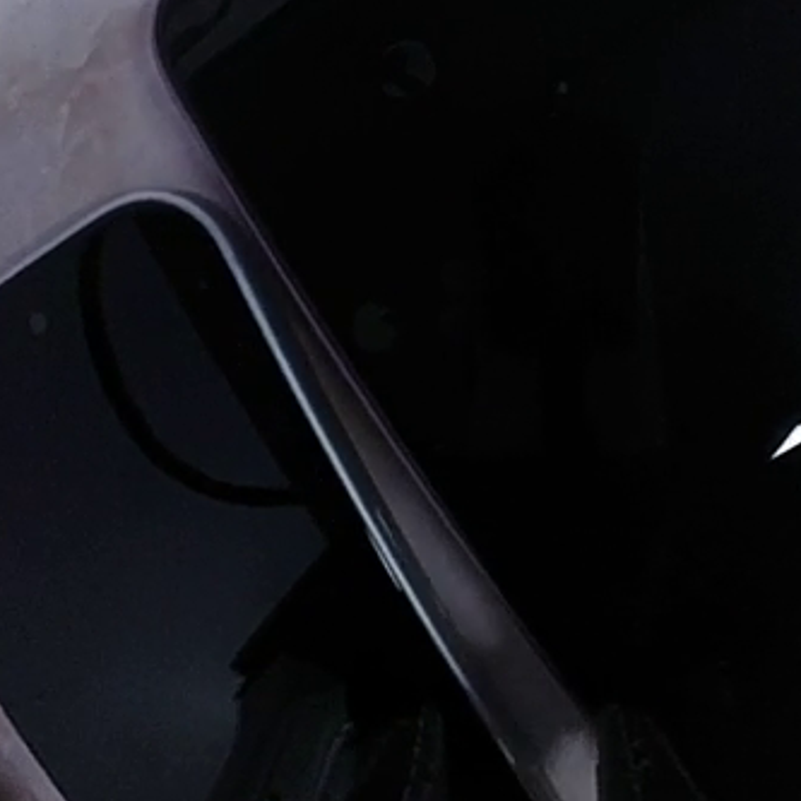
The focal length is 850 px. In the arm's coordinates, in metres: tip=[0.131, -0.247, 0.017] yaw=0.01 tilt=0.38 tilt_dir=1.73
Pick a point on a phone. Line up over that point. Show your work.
Phone: pixel (537, 99)
Where the gripper would land: (521, 731)
Error right in the image: about 0.004 m
Error up in the image: about 0.076 m
Image right, in the arm's axes = (cos(yaw), sin(yaw)) = (cos(0.01), sin(0.01)) = (1.000, 0.010)
Image up, in the arm's axes = (-sin(yaw), cos(yaw)) = (-0.010, 1.000)
Move = error right * image right + error up * image up = 0.004 * (1.000, 0.010) + 0.076 * (-0.010, 1.000) = (0.003, 0.076) m
Goal = tip + move = (0.131, -0.247) + (0.003, 0.076) = (0.134, -0.171) m
Distance to move = sqrt(0.003^2 + 0.076^2) = 0.076 m
Already lined up (within 0.02 m)? 0.076 >= 0.02, so no
